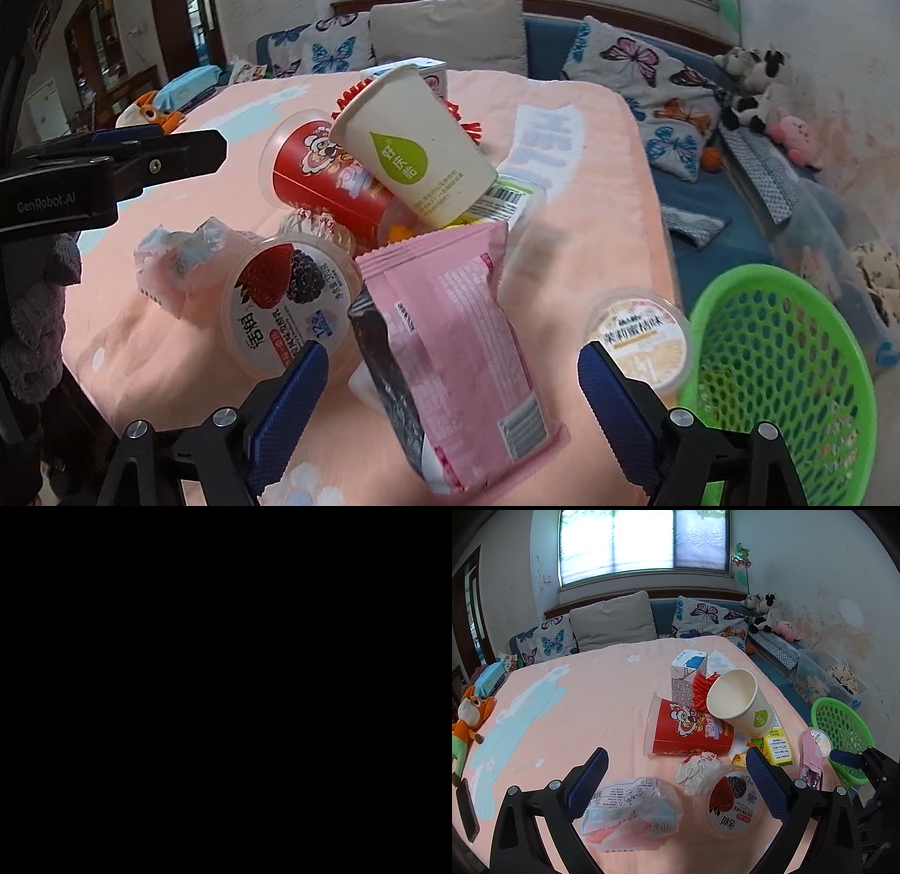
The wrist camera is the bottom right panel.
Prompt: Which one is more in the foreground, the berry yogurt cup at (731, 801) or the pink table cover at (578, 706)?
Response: berry yogurt cup

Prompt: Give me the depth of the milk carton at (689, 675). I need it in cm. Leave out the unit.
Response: 24.4

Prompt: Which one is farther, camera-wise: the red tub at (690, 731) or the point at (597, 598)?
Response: point at (597, 598)

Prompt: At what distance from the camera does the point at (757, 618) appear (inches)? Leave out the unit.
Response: 47.1

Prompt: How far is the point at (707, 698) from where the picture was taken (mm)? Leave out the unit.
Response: 207

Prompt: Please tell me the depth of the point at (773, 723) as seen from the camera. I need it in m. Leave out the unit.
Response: 0.206

